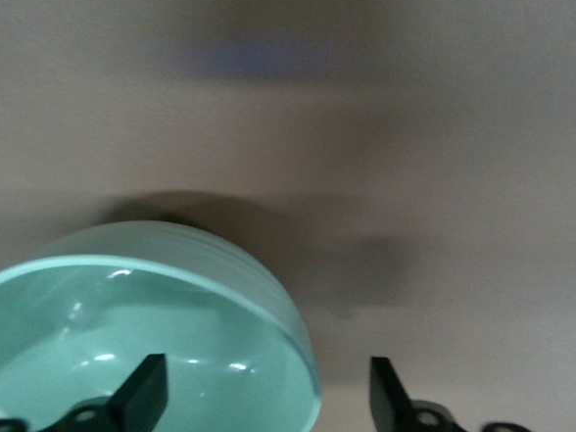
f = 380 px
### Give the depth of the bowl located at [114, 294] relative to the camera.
I'd say 184 millimetres.

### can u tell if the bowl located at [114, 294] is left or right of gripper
I'm going with left.

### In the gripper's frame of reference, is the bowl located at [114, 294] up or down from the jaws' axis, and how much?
26 millimetres up relative to the gripper axis.

